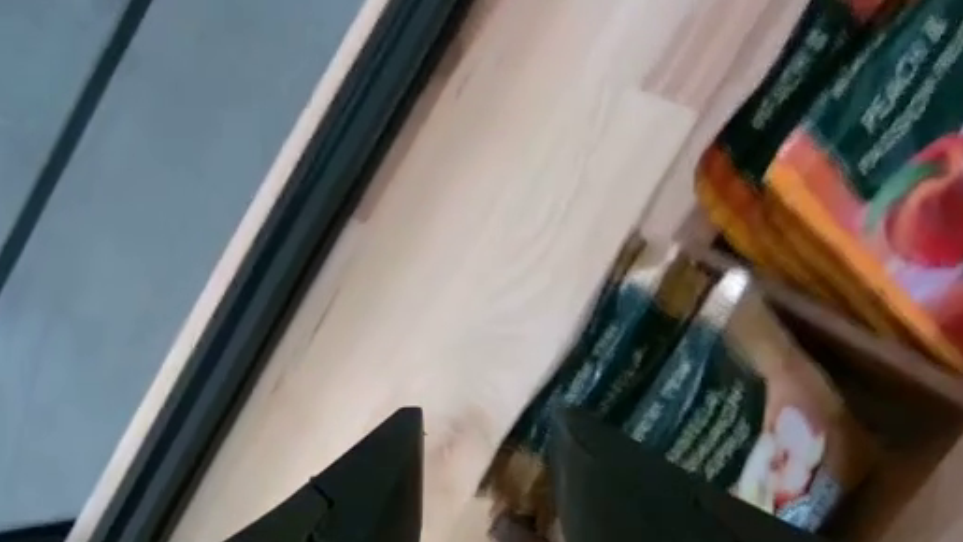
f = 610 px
To face the red-orange sachets at <891, 157> head-on, the hand should translate 3.2 inches to the right and 1.9 inches up.
Ignoring sideways offset, the red-orange sachets at <891, 157> are ahead of the fingertips along the approach axis by 1.1 inches.
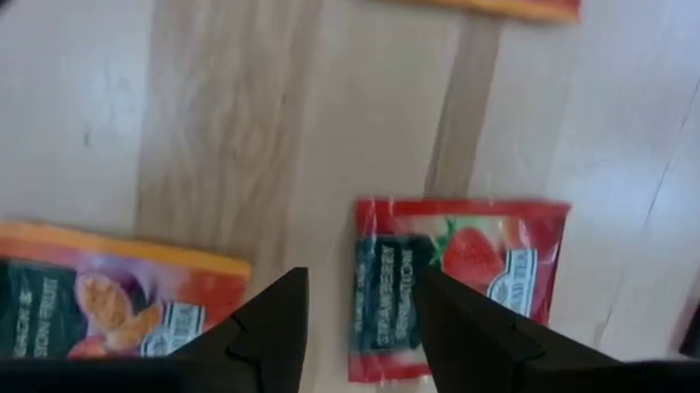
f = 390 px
To face the orange sachet at <100, 304> head-on, the hand should translate 3.2 inches to the left and 0.4 inches down.
Ignoring sideways offset, the orange sachet at <100, 304> is ahead of the fingertips along the approach axis by 0.3 inches.
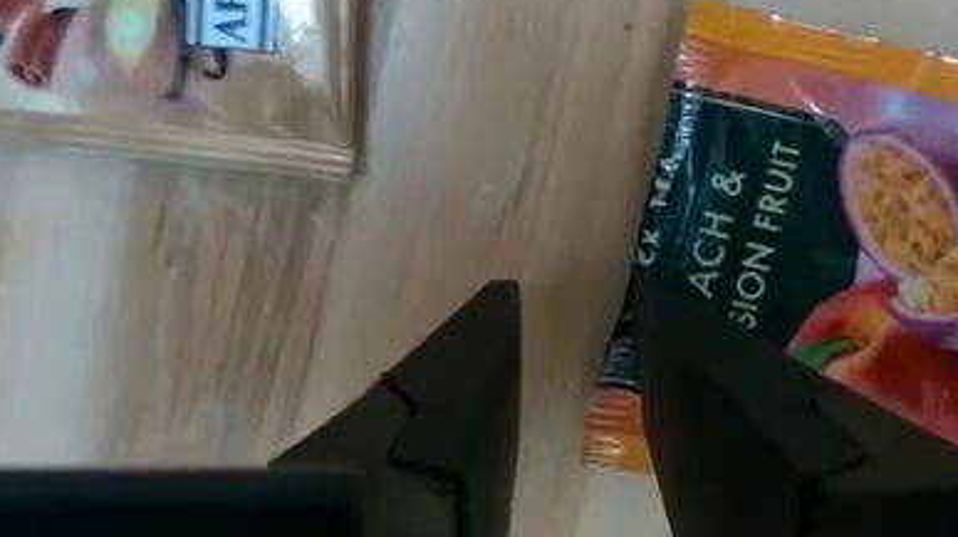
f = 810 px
To face the orange sachet at <951, 261> head-on, the hand should translate 1.9 inches to the right and 0.3 inches up.
